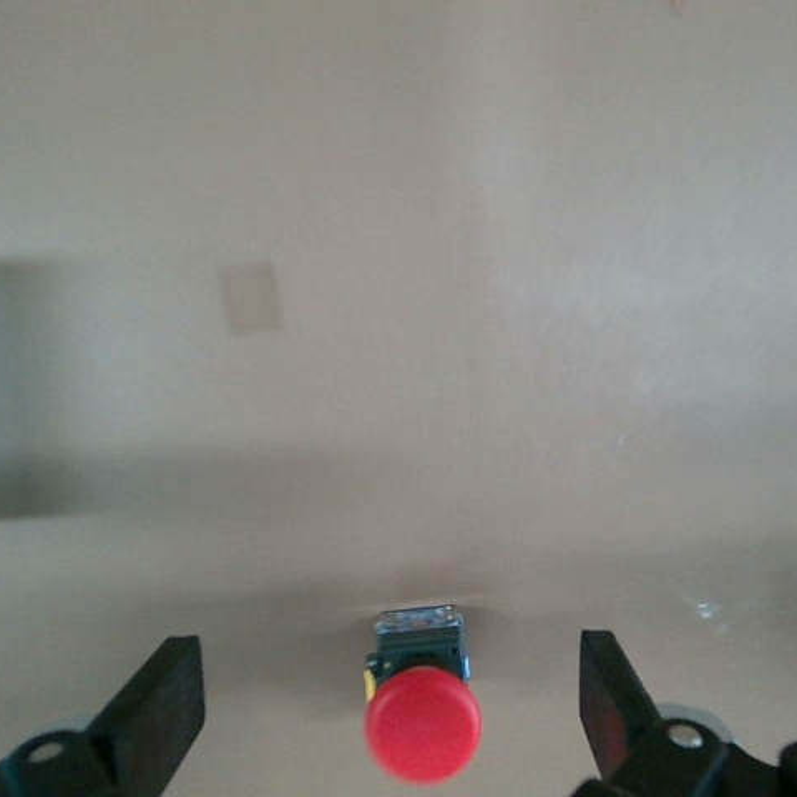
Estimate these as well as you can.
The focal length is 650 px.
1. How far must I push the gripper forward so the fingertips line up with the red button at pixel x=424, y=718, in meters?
0.044 meters.
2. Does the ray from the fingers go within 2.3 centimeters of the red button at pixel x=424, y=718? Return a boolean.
False
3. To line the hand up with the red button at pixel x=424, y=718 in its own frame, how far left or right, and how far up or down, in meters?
0.007 meters to the right, then 0.045 meters down.
